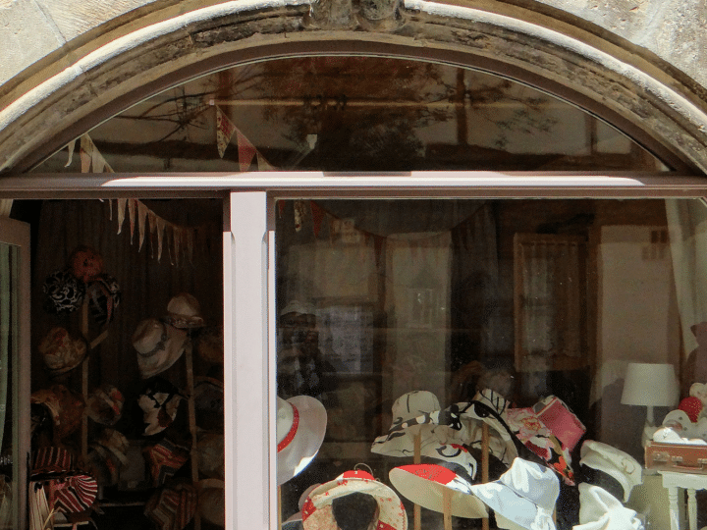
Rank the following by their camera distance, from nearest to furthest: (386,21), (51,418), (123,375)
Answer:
(386,21) < (51,418) < (123,375)

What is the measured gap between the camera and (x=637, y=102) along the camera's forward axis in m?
3.12

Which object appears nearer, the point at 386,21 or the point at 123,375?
the point at 386,21

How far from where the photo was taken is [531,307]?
11.5 ft

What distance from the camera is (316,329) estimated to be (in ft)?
11.2

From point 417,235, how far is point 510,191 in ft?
1.31

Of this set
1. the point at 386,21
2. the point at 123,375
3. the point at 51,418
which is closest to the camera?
the point at 386,21

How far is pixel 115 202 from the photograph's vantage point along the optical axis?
5572mm

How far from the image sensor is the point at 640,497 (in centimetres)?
344

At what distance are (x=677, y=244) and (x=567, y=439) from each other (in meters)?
0.90

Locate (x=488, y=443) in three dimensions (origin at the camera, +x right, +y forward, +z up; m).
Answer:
(0.56, 3.52, -0.74)

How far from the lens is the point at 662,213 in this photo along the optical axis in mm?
3455

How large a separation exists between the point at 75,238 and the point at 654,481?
3.93m

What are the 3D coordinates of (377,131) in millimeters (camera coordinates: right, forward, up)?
(93, 3326, 519)

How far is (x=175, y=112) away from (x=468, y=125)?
1.13 meters

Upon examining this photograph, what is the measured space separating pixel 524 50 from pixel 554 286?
0.98m

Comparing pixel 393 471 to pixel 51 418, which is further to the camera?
pixel 51 418

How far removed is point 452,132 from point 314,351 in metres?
1.02

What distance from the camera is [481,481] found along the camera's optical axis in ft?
11.4

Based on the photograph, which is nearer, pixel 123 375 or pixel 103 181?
pixel 103 181

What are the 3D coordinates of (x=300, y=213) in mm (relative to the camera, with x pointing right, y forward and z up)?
(-207, 3364, 203)

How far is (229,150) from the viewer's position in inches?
130

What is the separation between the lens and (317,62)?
10.8ft
